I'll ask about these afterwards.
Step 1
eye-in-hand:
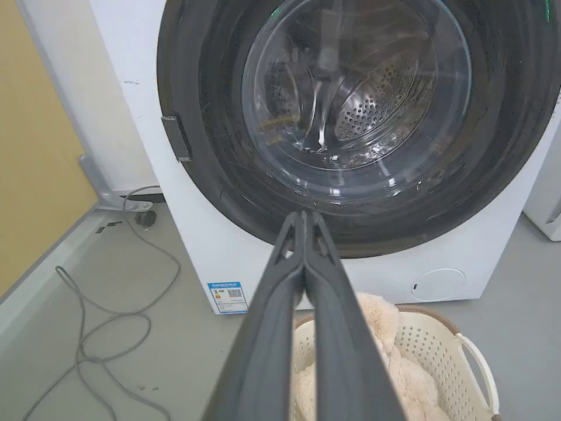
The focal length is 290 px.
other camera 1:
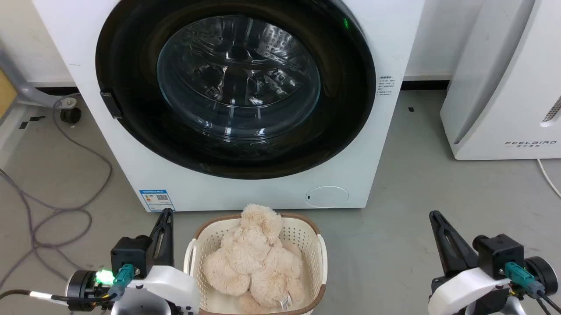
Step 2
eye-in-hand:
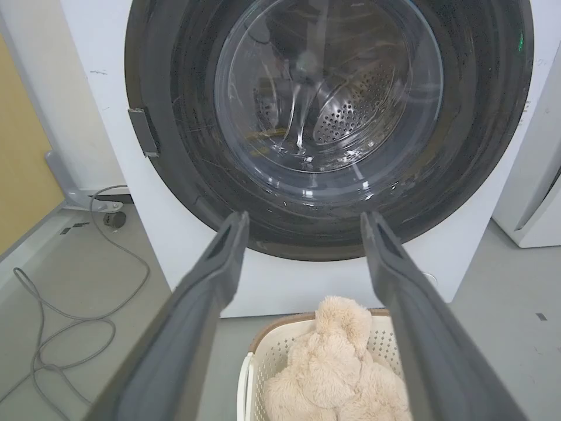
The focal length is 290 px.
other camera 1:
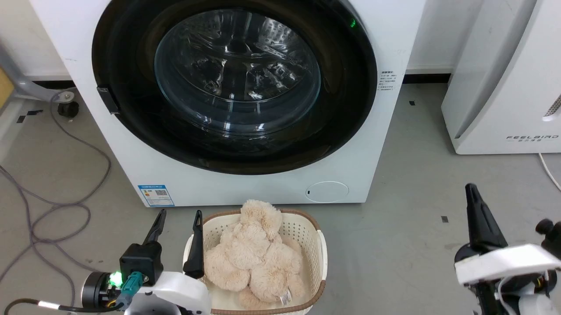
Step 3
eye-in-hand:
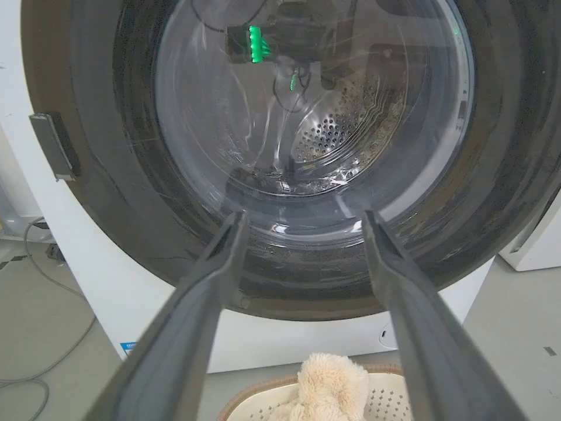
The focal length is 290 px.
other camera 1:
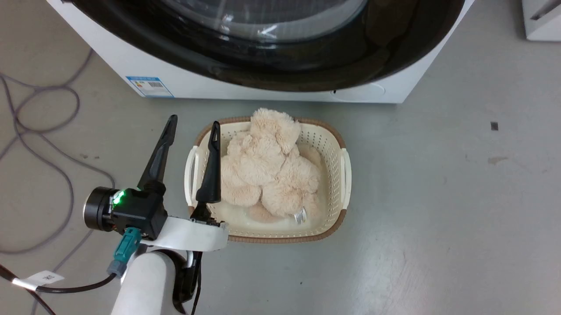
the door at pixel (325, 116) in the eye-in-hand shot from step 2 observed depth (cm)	43
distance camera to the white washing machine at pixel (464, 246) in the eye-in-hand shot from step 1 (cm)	50
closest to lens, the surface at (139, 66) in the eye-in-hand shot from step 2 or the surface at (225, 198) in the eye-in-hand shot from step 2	surface at (139, 66) in the eye-in-hand shot from step 2
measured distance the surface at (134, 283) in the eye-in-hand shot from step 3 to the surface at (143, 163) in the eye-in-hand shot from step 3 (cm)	18
